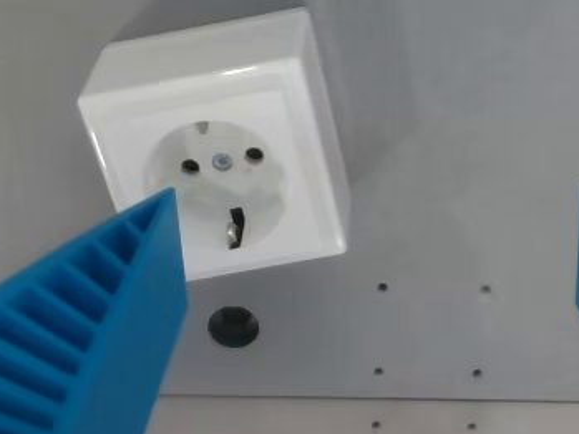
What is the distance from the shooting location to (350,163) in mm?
327

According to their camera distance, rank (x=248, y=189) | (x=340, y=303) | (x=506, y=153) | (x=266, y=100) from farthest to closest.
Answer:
(x=340, y=303), (x=506, y=153), (x=248, y=189), (x=266, y=100)

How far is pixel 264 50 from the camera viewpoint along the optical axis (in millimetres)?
277

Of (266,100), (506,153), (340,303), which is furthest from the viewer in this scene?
(340,303)

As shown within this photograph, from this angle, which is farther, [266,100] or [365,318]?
[365,318]

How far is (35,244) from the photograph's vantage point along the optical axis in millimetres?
348

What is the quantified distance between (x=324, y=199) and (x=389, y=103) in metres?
0.05

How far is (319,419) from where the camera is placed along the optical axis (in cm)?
37.6

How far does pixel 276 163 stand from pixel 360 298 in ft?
0.29

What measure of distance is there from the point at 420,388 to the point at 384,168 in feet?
0.30

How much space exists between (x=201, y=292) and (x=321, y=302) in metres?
0.04

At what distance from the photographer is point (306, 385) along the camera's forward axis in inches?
14.54

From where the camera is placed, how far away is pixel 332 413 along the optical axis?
0.37 metres

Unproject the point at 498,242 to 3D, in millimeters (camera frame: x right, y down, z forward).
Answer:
(71, 9, 338)

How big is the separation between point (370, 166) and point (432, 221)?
2.9 cm

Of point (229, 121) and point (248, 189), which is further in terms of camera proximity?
point (248, 189)

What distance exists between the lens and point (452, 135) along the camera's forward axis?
1.053ft

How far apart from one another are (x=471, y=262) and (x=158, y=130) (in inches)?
4.93

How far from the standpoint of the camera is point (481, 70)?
0.31m

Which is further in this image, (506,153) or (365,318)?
(365,318)

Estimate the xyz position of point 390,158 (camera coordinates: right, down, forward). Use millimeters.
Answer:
(33, -19, 326)

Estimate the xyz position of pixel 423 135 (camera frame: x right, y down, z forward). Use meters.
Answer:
(0.043, -0.027, 0.321)

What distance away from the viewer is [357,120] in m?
0.32
